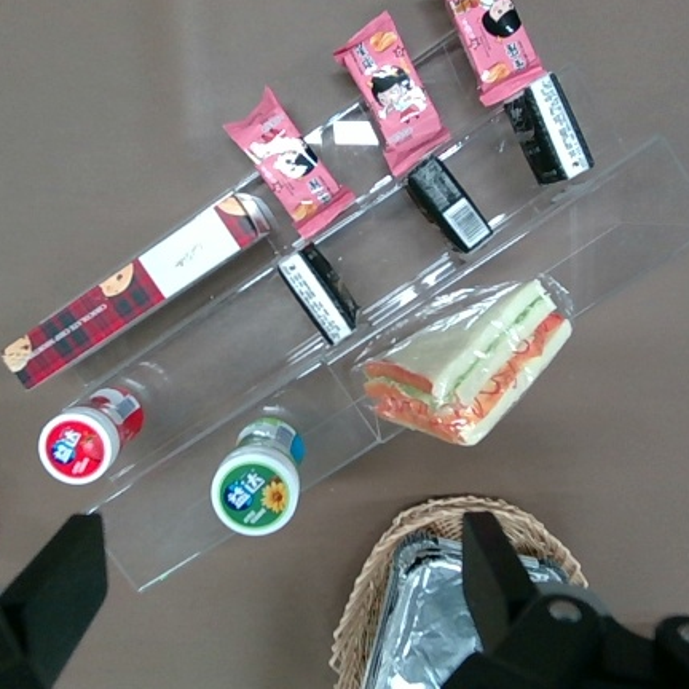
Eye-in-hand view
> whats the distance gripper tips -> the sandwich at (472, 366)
~23.3 centimeters
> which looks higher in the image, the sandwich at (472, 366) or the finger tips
the sandwich at (472, 366)
